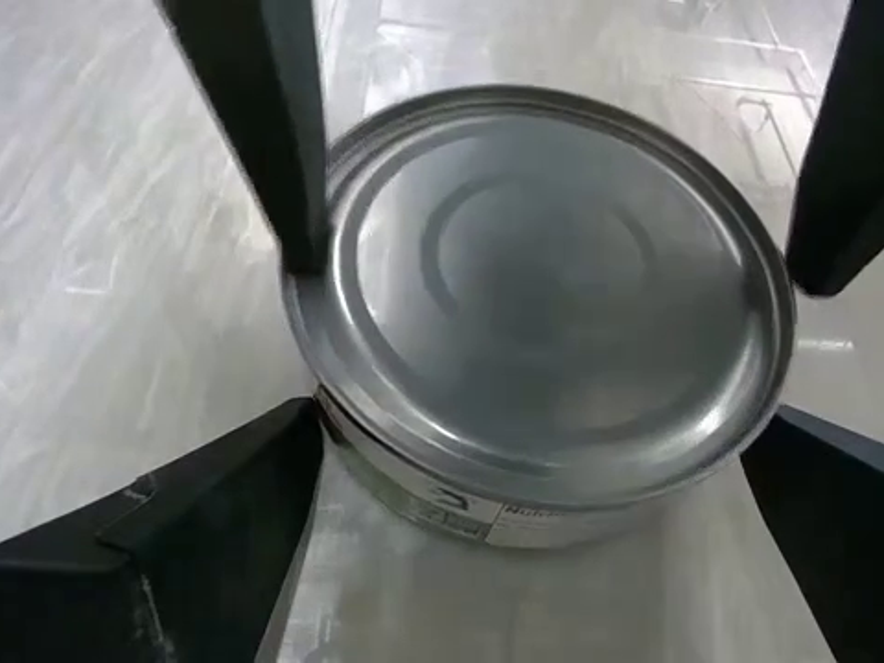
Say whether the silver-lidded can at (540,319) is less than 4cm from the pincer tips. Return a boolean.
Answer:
True
